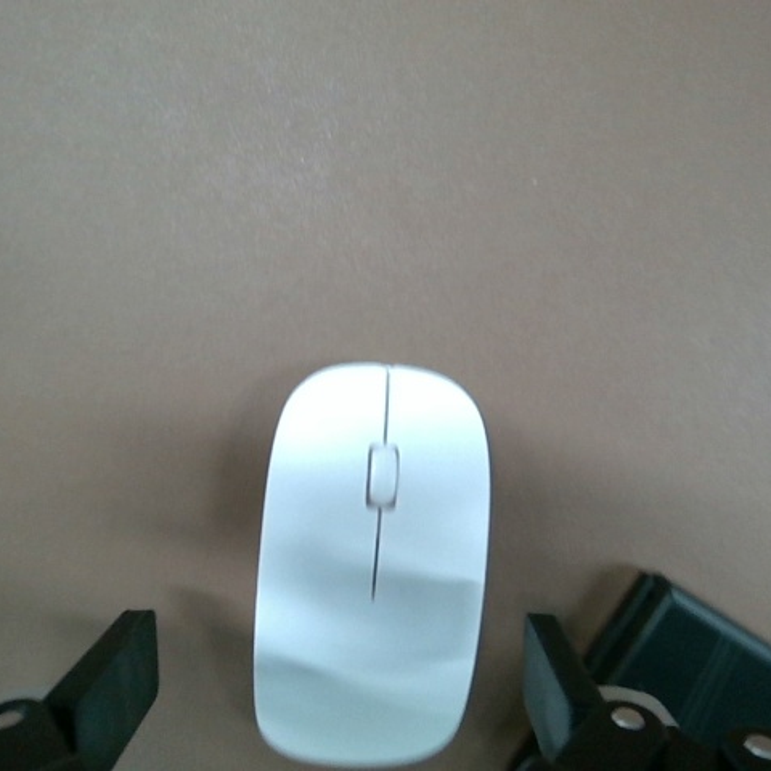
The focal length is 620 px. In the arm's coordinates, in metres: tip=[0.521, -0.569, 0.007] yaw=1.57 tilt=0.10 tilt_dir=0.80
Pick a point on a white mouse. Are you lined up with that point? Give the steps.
White mouse: at (375, 564)
Where the gripper would land: (341, 627)
Gap right in the image ≈ 0.009 m
Gap up in the image ≈ 0.022 m
Image right, in the arm's axes = (cos(yaw), sin(yaw)) = (cos(1.57), sin(1.57)) = (0.001, 1.000)
Image up, in the arm's axes = (-sin(yaw), cos(yaw)) = (-1.000, 0.001)
Move = gap right × image right + gap up × image up = 0.009 × (0.001, 1.000) + 0.022 × (-1.000, 0.001) = (-0.022, 0.009) m
New position = tip + move = (0.521, -0.569) + (-0.022, 0.009) = (0.499, -0.560) m
Distance to move = √((-0.022)² + 0.009²) = 0.024 m
Lined up (within 0.02 m)? 0.024 ≥ 0.02, so no
